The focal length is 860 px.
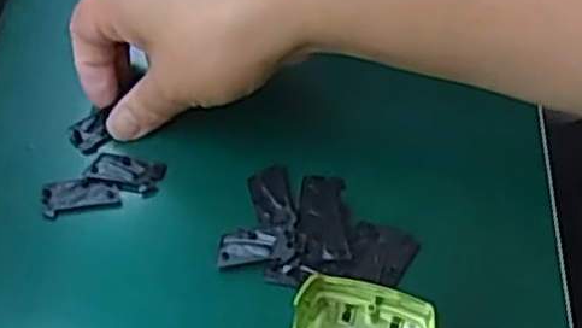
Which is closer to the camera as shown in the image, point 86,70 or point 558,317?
point 558,317

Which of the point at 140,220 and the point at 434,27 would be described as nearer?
the point at 434,27

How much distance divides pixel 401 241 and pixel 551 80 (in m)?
0.10

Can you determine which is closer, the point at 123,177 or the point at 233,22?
the point at 233,22

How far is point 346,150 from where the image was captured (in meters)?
0.41

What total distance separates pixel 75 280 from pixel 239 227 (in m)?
0.07

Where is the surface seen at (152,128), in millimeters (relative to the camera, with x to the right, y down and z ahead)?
(-66, -17, 417)

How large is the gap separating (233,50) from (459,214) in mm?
126

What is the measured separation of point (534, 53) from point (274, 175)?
13.2cm

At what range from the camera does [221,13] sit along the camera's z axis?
356mm

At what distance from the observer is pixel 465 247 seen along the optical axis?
38.2cm

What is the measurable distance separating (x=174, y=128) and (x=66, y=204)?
0.06 metres

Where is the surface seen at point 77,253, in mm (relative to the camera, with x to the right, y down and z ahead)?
(-92, 39, 386)

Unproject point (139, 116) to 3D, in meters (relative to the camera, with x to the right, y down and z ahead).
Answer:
(-0.071, -0.023, 0.413)

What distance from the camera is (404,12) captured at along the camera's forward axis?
1.123 ft

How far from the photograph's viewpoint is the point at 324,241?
1.228 ft

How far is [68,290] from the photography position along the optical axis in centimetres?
37.6

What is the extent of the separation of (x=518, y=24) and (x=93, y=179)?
205mm

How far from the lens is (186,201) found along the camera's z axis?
1.318 feet

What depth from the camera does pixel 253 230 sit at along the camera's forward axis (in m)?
0.38

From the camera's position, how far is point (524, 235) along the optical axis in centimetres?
37.4
